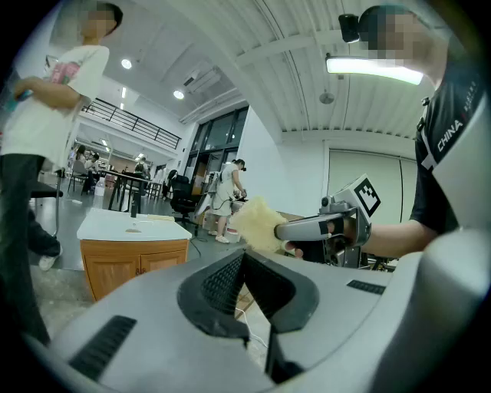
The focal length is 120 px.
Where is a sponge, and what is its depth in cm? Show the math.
Position in the image: (256, 220)
Opposite edges: (247, 241), (277, 211)
Span in pixels = √((277 - 247)² + (241 - 211)²) = 42 px
Real span ≈ 6.8 cm
Distance from the camera = focal length · real span / span in pixels = 120 · 6.8 / 42 = 19.4 cm
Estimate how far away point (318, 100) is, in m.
1.425
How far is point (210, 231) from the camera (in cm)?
219.3
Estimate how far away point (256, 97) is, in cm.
155.1
